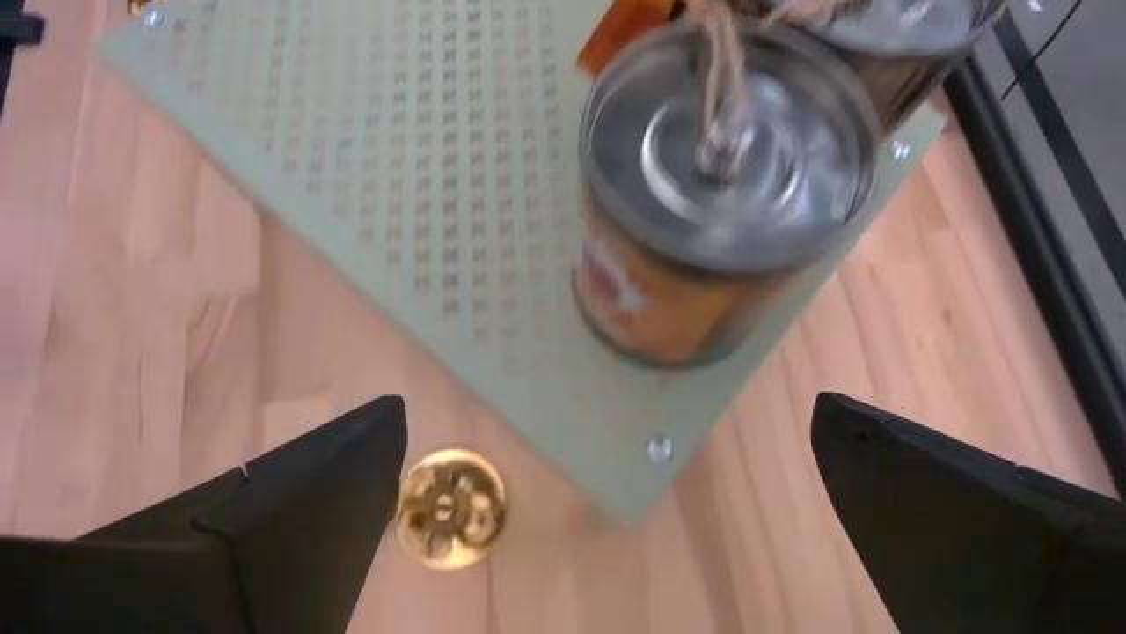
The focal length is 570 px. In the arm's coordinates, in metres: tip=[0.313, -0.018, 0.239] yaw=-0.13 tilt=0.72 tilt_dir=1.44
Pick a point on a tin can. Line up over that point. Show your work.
Tin can: at (697, 240)
Spot straight below the gripper: (590, 474)
Offset right in the image: about 0.022 m
Offset up in the image: about 0.045 m
Image right, in the arm's axes = (cos(yaw), sin(yaw)) = (cos(-0.13), sin(-0.13)) = (0.992, -0.130)
Image up, in the arm's axes = (-sin(yaw), cos(yaw)) = (0.130, 0.992)
Move = offset right * image right + offset up * image up = 0.022 * (0.992, -0.130) + 0.045 * (0.130, 0.992) = (0.028, 0.042) m
Target = tip + move = (0.313, -0.018) + (0.028, 0.042) = (0.341, 0.024) m
Distance to move = sqrt(0.028^2 + 0.042^2) = 0.050 m
Lined up to begin with (within 0.02 m)? 0.050 >= 0.02, so no
